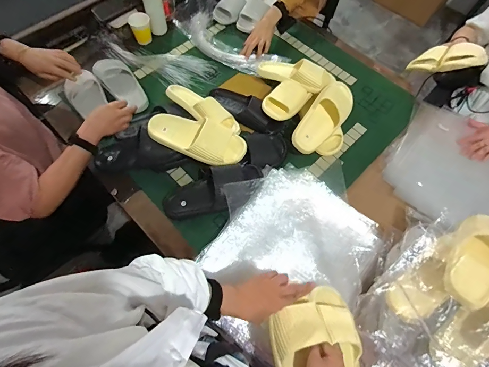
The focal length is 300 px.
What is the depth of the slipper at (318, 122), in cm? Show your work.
Edges: (346, 85), (301, 152)
True size parallel to the image plane ~ 23.3 cm
Size in the image = sqrt((346 - 301)**2 + (152 - 85)**2) = 81 px
Depth = focal length * true size / size in the image = 300 * 23.3 / 81 = 86.3 cm
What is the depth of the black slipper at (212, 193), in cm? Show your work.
Edges: (170, 218), (253, 165)
True size parallel to the image plane ~ 26.3 cm
Size in the image = sqrt((253 - 170)**2 + (218 - 165)**2) = 98 px
Depth = focal length * true size / size in the image = 300 * 26.3 / 98 = 80.5 cm
